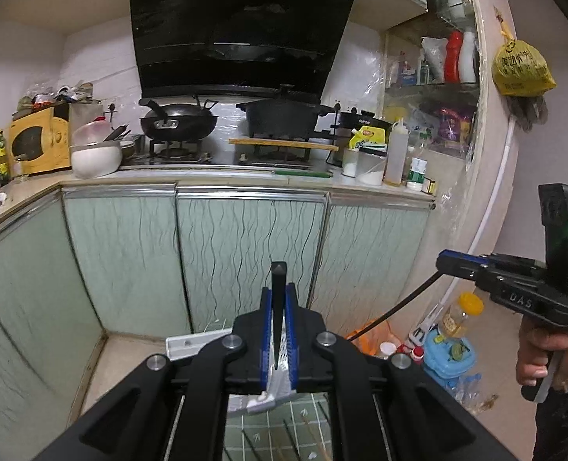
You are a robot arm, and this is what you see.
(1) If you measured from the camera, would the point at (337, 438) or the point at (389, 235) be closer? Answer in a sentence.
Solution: Out of the point at (337, 438) and the point at (389, 235), closest to the camera is the point at (337, 438).
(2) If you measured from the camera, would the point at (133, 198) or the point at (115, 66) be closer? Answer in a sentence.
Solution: Out of the point at (133, 198) and the point at (115, 66), closest to the camera is the point at (133, 198).
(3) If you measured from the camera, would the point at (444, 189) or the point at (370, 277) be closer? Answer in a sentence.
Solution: Out of the point at (444, 189) and the point at (370, 277), closest to the camera is the point at (444, 189).
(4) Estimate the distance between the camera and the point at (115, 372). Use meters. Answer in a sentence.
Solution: The scene depth at the point at (115, 372) is 0.710 m.
